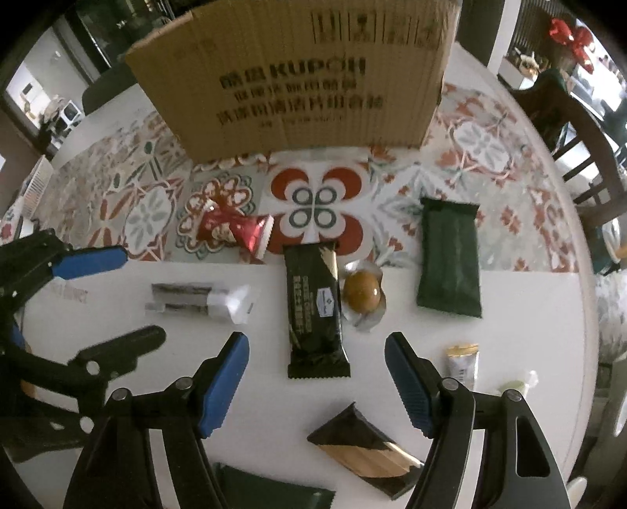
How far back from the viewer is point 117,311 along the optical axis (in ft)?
0.585

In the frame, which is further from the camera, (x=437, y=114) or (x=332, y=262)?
(x=437, y=114)

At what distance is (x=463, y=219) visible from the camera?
15.9 centimetres

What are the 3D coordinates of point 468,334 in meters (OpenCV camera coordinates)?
(0.109, 0.046, 0.144)

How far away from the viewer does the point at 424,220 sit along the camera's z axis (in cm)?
16.7

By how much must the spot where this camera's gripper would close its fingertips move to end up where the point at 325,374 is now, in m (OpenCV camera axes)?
(0.004, 0.030, 0.014)

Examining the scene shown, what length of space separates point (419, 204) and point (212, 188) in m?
0.185

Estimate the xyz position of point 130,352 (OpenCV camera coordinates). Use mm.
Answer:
(-92, 41, 87)

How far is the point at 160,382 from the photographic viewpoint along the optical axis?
0.155 metres

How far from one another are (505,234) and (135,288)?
342 millimetres

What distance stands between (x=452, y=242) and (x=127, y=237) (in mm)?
310

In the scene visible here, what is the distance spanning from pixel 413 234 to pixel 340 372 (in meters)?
0.112

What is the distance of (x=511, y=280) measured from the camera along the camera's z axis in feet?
0.495

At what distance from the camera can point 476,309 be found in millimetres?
141

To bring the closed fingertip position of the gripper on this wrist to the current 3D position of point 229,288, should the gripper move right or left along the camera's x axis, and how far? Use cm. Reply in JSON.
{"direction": "left", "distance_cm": 6.4}

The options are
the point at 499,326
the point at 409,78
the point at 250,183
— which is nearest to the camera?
the point at 409,78

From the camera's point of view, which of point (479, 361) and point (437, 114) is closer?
point (479, 361)

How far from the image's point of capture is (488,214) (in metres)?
0.170

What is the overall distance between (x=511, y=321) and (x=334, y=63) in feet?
0.747

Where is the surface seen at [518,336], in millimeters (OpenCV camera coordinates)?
(160, 53, 137)

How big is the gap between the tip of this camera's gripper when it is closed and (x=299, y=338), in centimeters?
2.4

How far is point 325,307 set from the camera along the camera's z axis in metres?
0.150

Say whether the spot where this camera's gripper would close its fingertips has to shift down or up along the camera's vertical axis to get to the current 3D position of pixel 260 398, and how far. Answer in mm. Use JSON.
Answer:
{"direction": "down", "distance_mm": 53}

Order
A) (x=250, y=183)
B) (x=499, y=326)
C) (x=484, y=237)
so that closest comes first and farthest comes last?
1. (x=499, y=326)
2. (x=484, y=237)
3. (x=250, y=183)

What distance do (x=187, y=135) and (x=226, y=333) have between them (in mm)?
175

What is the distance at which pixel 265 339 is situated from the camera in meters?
0.159

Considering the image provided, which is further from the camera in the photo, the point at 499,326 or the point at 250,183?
the point at 250,183
